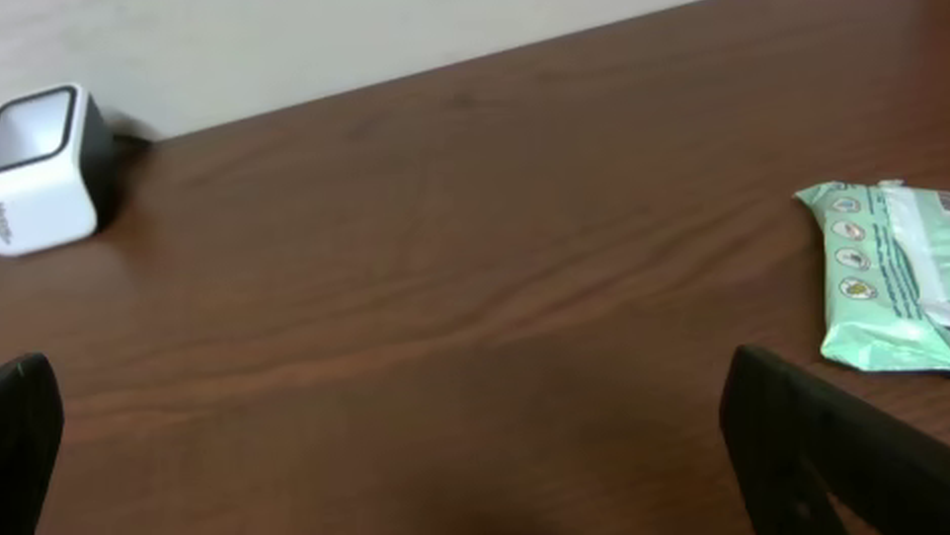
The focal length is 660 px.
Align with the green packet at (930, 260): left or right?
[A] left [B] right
B
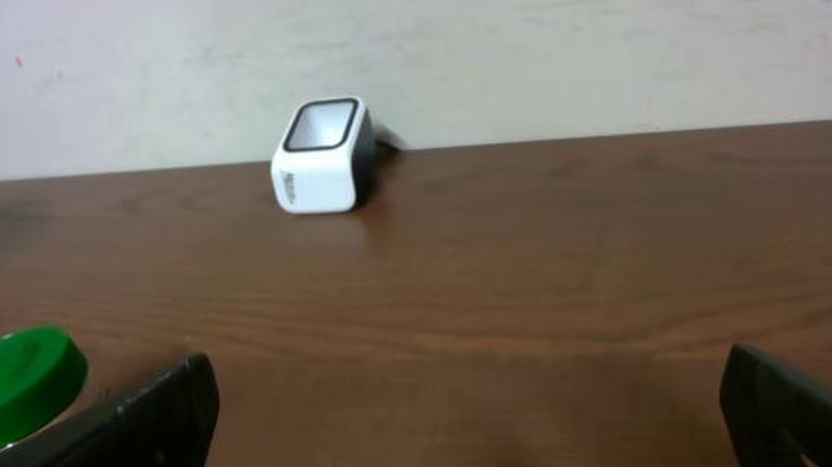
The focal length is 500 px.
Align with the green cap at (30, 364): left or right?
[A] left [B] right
A
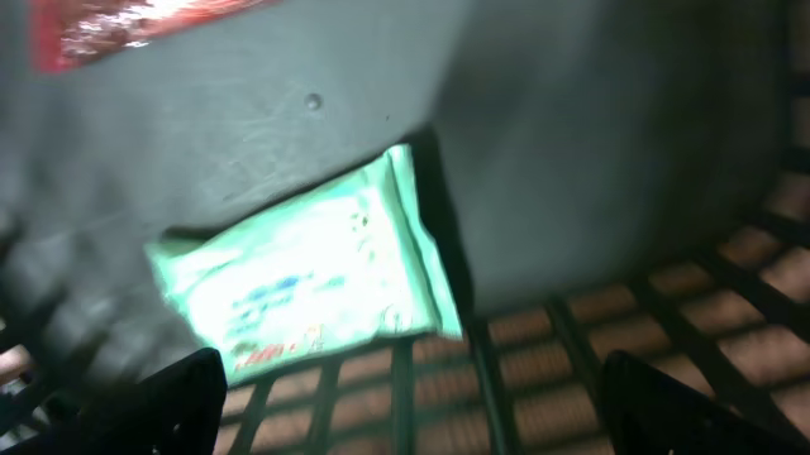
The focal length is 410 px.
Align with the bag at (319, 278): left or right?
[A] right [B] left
B
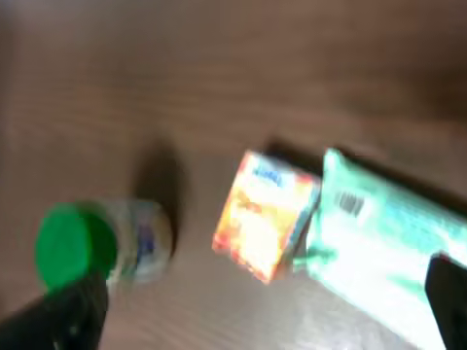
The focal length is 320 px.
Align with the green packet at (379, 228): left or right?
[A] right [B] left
A
